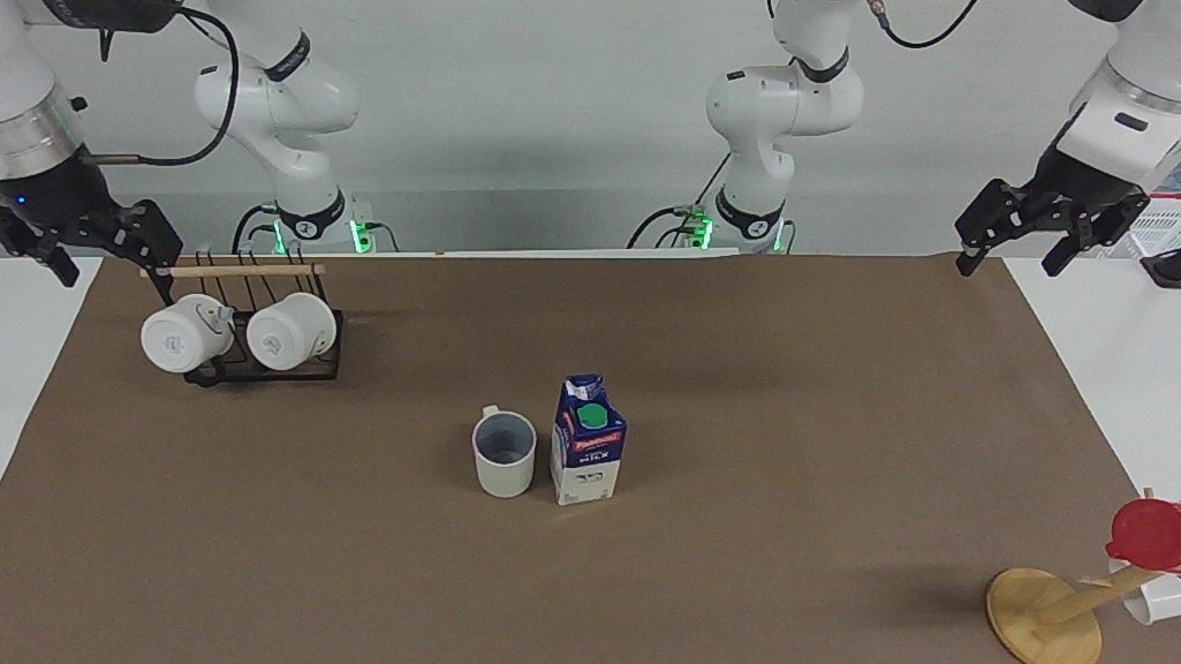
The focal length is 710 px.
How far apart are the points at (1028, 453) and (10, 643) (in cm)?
137.4
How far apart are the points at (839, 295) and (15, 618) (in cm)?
127.8
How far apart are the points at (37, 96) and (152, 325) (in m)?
0.486
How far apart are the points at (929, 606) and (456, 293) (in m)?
0.827
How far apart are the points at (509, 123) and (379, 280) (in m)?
0.729
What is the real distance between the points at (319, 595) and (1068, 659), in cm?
91.1
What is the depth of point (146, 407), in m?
1.046
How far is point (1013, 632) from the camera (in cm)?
86.4
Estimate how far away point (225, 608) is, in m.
0.877
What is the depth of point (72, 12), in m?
0.504
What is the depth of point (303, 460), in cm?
99.9
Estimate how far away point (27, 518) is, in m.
0.939
